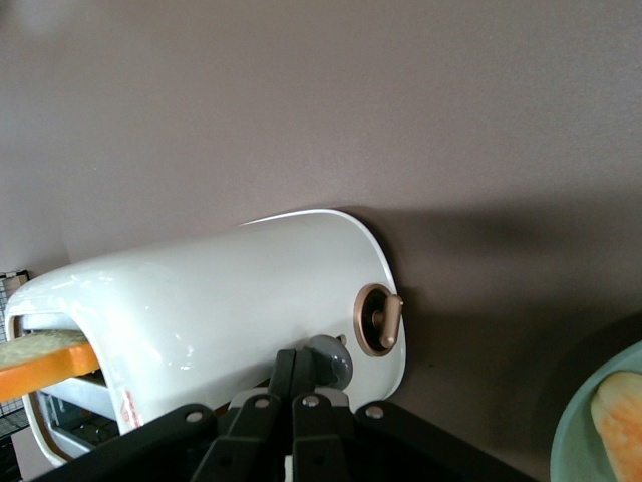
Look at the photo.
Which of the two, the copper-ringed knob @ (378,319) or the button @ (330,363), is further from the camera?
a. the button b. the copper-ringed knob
b
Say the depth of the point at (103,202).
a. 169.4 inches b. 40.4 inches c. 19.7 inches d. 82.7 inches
c
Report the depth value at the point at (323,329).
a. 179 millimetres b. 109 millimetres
a
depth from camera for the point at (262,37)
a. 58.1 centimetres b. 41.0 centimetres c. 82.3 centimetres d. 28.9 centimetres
d
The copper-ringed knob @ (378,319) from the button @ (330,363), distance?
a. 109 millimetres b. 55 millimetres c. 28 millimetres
b
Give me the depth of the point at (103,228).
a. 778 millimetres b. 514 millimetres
b
